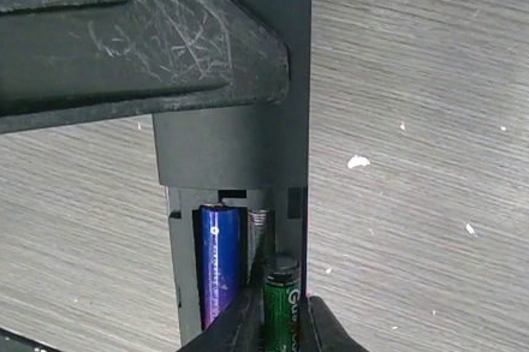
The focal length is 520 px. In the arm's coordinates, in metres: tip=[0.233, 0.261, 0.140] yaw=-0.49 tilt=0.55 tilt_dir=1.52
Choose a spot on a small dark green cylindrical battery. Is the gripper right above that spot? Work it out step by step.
Small dark green cylindrical battery: pixel (283, 292)
Going straight down, the gripper lands at: (277, 304)
Gap right in the picture ≈ 0.003 m
Gap up in the picture ≈ 0.007 m
Picture right, in the arm's axes = (cos(yaw), sin(yaw)) = (cos(-0.49), sin(-0.49)) = (0.882, -0.471)
Picture up, in the arm's axes = (-sin(yaw), cos(yaw)) = (0.471, 0.882)
Move = gap right × picture right + gap up × picture up = 0.003 × (0.882, -0.471) + 0.007 × (0.471, 0.882) = (0.006, 0.005) m
Goal = tip + move = (0.233, 0.261) + (0.006, 0.005) = (0.239, 0.266) m
Distance to move = √(0.006² + 0.005²) = 0.008 m
Lined up (within 0.02 m)? 0.008 < 0.02, so yes
